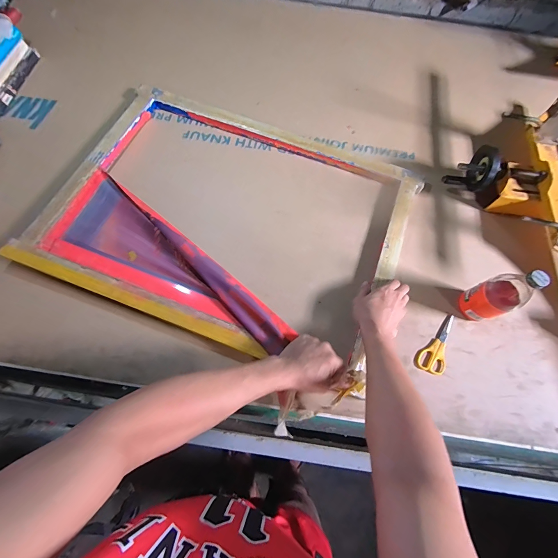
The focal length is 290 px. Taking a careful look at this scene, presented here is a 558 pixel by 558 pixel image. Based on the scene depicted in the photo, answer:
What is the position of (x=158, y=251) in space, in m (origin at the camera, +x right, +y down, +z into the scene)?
(-0.243, -0.056, 0.586)

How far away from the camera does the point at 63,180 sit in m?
0.667

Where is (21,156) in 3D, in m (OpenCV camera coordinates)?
(-0.642, -0.308, 0.734)

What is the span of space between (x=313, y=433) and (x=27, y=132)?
1017mm

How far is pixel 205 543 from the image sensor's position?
28.0 centimetres

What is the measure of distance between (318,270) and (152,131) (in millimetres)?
557

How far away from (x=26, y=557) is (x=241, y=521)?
202mm

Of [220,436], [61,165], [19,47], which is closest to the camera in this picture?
[220,436]

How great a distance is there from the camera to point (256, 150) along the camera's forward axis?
743 millimetres

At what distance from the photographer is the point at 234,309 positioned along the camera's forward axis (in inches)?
21.32

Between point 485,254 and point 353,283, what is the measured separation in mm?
309

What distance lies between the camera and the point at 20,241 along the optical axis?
0.599 metres

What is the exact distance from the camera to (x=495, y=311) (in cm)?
51.6

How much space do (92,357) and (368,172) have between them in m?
0.712

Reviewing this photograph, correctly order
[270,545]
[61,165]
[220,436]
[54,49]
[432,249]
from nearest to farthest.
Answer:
[270,545]
[220,436]
[432,249]
[61,165]
[54,49]

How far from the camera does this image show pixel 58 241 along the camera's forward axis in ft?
1.973

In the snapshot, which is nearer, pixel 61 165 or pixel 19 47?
pixel 61 165

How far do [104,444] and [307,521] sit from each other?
529mm

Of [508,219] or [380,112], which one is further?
[380,112]

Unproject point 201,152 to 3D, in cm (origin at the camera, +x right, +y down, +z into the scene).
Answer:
(-19.9, -32.6, 74.3)

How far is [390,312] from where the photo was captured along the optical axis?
1.707 feet

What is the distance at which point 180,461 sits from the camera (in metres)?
1.266

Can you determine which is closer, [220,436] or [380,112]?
[220,436]
